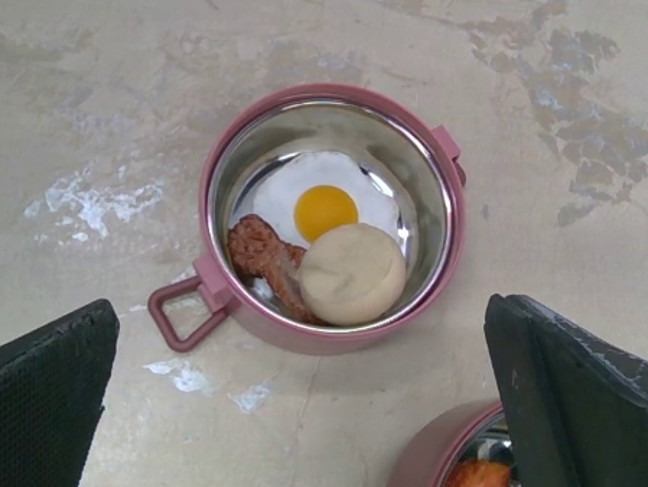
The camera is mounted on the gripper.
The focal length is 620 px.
Hey, how wide's the beige bun at 351,273? I need it in meters. Number only. -> 0.056
When you look at this picture and think about how far things are from the camera, which would you say is nearer, the beige bun at 351,273 or the fried egg at 324,207? -> beige bun
